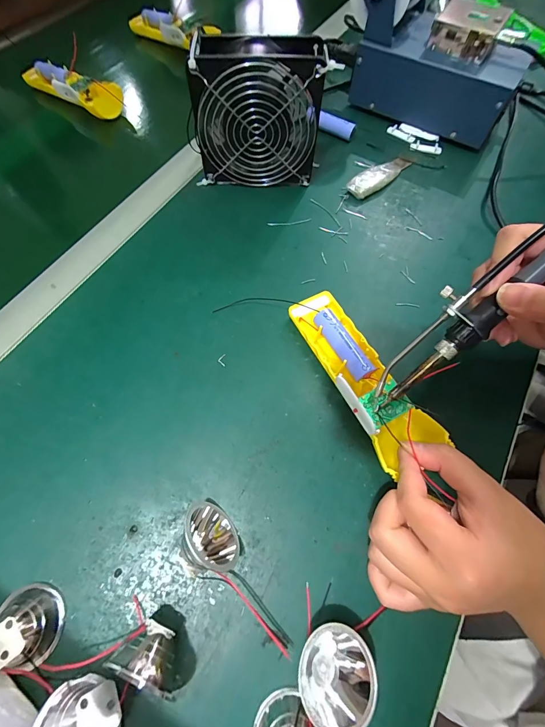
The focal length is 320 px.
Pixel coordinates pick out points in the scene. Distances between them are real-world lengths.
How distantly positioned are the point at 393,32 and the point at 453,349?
0.377 m

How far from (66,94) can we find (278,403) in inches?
19.24

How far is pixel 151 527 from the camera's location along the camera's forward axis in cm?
23.8

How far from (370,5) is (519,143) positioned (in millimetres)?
241

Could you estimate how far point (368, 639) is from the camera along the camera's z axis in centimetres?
21.4

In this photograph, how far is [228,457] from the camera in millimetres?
258

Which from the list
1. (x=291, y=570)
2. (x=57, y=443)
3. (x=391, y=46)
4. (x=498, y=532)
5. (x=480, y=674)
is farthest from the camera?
(x=391, y=46)

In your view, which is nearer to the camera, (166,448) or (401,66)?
(166,448)

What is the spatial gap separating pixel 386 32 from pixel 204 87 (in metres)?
0.234

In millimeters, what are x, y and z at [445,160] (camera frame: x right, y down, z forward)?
(207, -244, 380)

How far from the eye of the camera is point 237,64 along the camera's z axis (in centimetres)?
25.7

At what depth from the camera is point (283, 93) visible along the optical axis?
0.276 m

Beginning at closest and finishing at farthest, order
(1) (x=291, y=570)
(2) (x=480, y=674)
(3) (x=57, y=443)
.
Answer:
(1) (x=291, y=570), (3) (x=57, y=443), (2) (x=480, y=674)

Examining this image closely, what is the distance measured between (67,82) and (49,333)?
370 mm

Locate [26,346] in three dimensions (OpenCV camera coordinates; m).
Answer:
(-0.219, -0.015, 0.283)

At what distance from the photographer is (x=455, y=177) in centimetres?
37.4

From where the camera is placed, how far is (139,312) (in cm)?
29.7

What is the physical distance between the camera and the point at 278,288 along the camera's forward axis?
0.317m

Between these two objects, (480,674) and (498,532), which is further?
(480,674)

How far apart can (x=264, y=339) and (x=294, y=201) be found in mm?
175

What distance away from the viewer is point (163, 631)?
0.202 meters

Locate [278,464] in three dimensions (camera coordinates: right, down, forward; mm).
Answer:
(5, 78, 257)

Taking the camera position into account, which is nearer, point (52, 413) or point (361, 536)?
point (361, 536)
